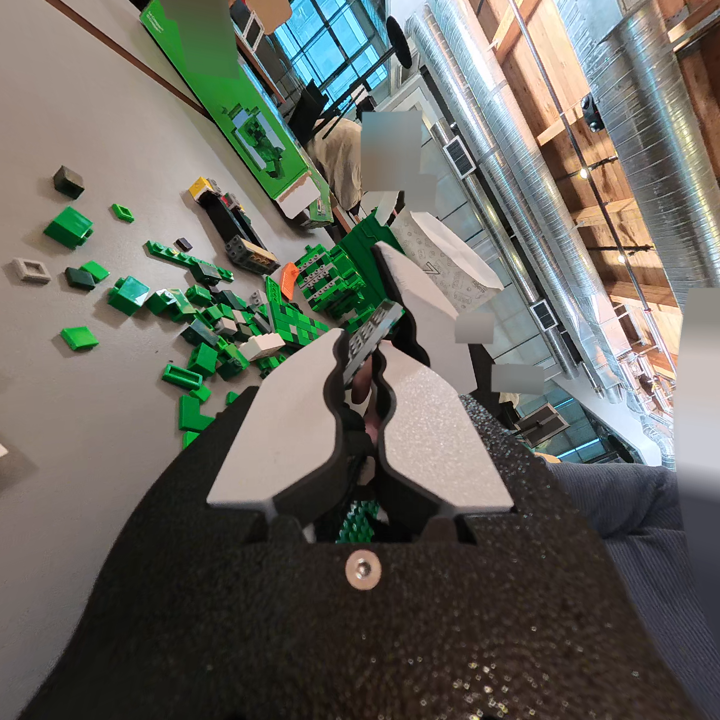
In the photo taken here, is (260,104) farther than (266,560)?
Yes

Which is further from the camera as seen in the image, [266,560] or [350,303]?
[350,303]

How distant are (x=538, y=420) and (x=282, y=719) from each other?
2.701 metres

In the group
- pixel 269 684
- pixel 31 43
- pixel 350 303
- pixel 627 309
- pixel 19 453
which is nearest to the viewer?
pixel 269 684

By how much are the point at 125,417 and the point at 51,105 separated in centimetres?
19.4

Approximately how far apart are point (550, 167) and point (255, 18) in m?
4.468

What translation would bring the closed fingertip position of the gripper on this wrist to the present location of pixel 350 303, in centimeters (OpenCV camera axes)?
(-1.3, -6.5, 25.8)

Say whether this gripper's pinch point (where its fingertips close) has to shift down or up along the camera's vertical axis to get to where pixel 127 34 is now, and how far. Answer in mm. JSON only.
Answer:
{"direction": "up", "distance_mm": 351}

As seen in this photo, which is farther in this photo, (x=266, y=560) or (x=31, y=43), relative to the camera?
(x=31, y=43)

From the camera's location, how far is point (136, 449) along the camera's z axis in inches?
4.30

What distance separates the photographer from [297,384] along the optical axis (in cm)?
9.7

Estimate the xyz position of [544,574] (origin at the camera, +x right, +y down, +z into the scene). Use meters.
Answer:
(0.032, 0.037, 0.052)

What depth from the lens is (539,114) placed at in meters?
4.134

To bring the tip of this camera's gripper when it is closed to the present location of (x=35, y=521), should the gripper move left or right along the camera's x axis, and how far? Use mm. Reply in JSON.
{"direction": "left", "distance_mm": 84}

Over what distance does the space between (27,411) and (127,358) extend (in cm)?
4.0

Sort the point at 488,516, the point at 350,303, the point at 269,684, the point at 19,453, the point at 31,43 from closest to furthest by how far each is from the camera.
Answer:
the point at 269,684, the point at 488,516, the point at 19,453, the point at 31,43, the point at 350,303

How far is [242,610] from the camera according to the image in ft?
0.147

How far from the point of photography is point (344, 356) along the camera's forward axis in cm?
12.3

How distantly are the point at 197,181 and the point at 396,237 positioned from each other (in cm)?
33.1

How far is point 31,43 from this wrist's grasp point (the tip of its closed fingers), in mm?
274

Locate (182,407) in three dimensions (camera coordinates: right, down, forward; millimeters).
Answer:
(-77, 21, 131)

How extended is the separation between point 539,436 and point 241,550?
8.718 feet

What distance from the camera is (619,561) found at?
0.301 metres

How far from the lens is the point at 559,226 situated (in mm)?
4216

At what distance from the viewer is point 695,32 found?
173.0 cm

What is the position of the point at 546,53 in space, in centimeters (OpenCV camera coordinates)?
(210.7, -347.4, 341.8)

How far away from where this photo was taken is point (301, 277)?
1.197 ft
